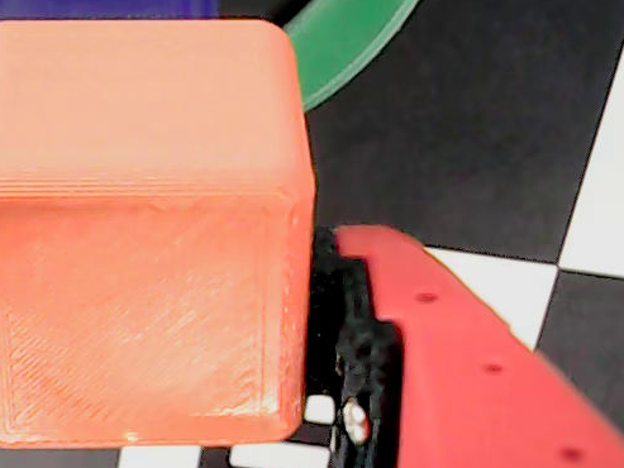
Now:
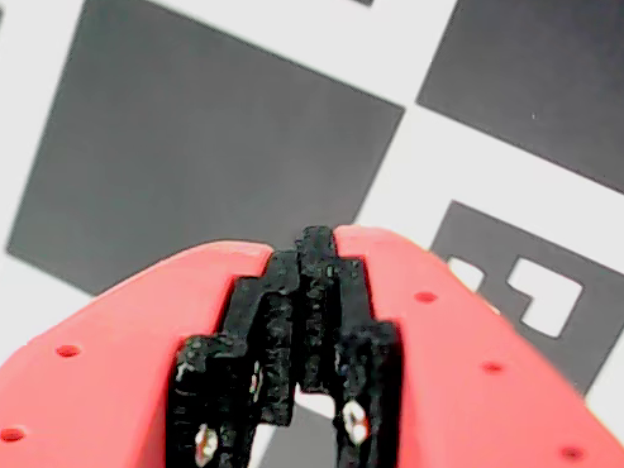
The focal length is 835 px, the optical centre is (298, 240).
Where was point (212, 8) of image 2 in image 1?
out of view
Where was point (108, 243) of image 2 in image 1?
out of view
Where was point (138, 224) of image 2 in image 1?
out of view
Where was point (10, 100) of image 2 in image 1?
out of view
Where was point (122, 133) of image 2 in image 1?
out of view
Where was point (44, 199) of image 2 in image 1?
out of view
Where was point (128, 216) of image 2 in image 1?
out of view
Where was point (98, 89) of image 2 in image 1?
out of view
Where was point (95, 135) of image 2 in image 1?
out of view
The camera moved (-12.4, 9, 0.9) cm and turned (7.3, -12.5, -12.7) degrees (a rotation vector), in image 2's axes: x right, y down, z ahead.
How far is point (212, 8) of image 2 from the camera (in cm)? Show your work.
In image 1: out of view, so can't triangulate
Depth: about 17.3 cm
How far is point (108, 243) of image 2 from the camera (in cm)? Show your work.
In image 1: out of view, so can't triangulate
Depth: about 19.3 cm
